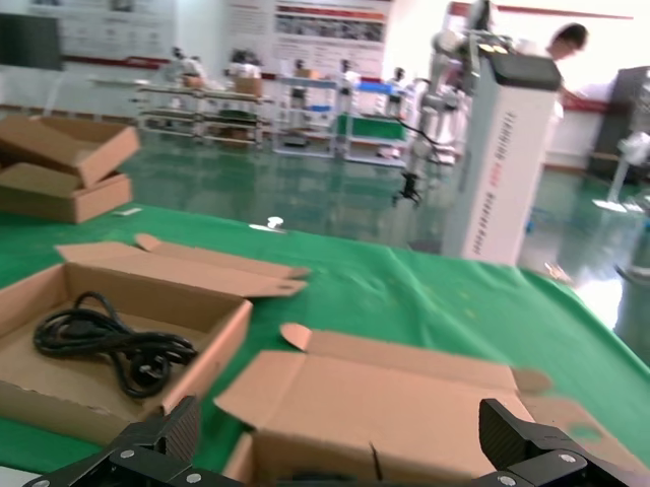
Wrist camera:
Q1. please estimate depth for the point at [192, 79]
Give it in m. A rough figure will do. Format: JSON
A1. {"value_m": 5.1}

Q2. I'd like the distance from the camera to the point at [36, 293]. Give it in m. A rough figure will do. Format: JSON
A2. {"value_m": 0.5}

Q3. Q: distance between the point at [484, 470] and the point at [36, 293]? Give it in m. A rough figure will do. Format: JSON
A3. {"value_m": 0.5}

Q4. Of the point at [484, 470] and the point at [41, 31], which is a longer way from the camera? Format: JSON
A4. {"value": "point at [41, 31]"}

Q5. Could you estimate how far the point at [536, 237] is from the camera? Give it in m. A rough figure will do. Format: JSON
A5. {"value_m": 3.1}

